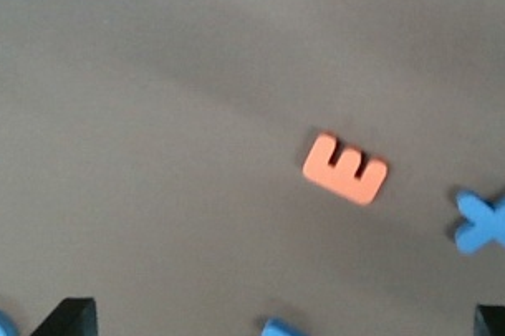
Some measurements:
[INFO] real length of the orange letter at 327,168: 3.1 centimeters
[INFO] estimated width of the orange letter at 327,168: 2.0 centimeters
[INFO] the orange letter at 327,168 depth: 26.5 centimeters
